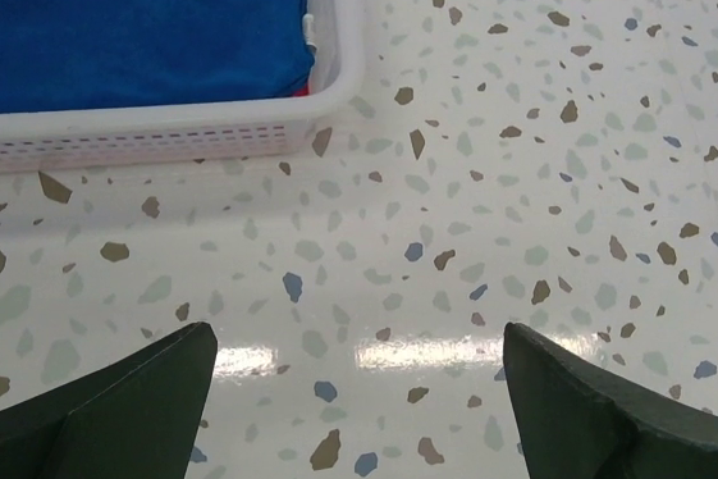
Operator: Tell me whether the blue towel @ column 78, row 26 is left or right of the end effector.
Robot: Left.
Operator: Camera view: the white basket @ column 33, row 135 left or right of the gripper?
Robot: Left.
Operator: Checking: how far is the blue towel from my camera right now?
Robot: 353 millimetres.
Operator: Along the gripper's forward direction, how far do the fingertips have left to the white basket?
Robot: 134 millimetres.
